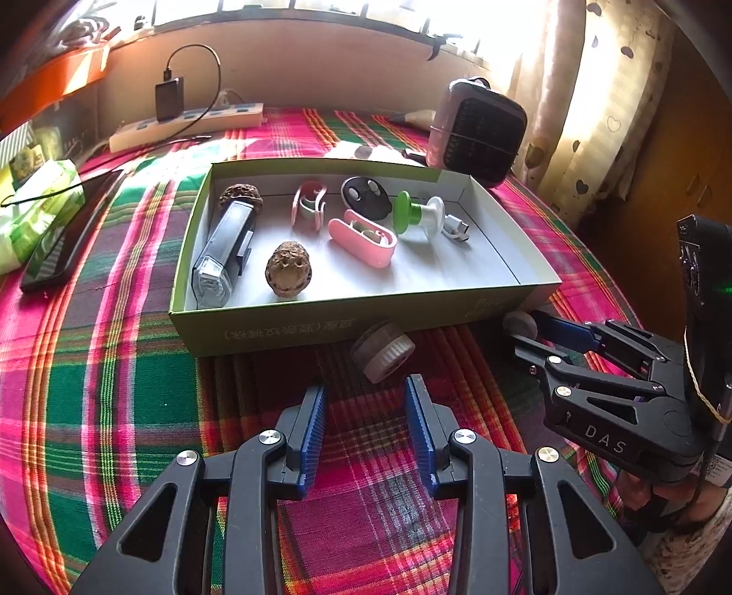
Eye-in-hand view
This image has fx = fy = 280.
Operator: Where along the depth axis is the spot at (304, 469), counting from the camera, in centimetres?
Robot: around 7.0 centimetres
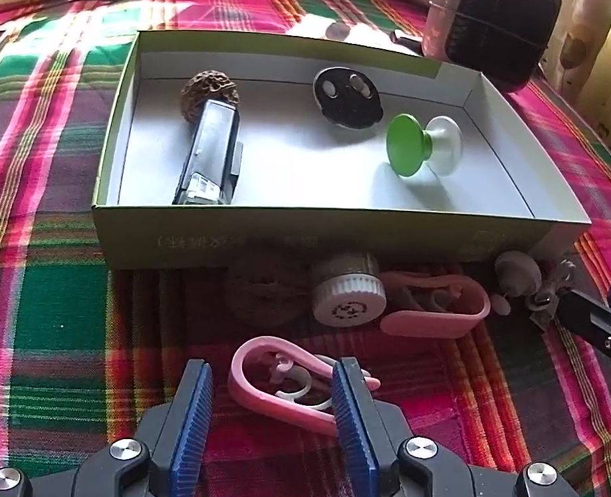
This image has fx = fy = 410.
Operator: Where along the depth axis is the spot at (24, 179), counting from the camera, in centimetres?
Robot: around 16.2 centimetres
